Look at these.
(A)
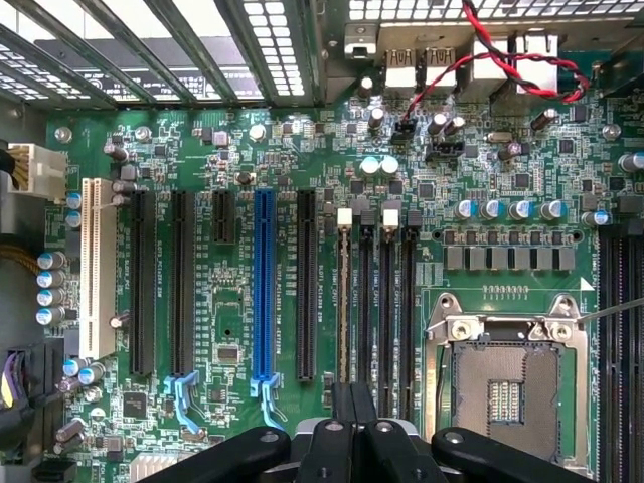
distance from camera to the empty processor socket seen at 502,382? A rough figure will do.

19 centimetres

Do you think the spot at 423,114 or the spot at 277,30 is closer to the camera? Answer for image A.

the spot at 277,30

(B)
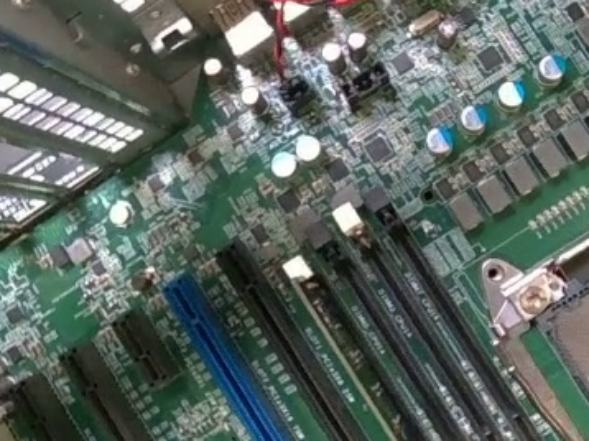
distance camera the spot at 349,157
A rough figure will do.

21 centimetres

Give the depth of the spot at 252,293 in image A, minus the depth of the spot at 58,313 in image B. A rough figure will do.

-3 centimetres

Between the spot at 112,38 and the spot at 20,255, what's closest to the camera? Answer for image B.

the spot at 112,38

